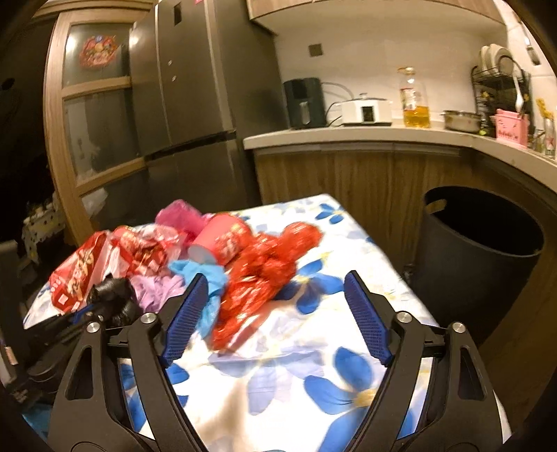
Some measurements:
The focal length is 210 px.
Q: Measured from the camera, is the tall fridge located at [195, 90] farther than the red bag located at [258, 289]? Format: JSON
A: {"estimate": true}
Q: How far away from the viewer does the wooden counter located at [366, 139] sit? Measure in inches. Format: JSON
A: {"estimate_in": 27.1}
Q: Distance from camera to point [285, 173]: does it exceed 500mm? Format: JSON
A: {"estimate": true}
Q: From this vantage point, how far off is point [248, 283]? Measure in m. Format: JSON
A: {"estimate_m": 0.206}
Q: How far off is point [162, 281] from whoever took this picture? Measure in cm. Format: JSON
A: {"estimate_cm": 23.4}
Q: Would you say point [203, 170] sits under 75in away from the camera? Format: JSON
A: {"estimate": true}
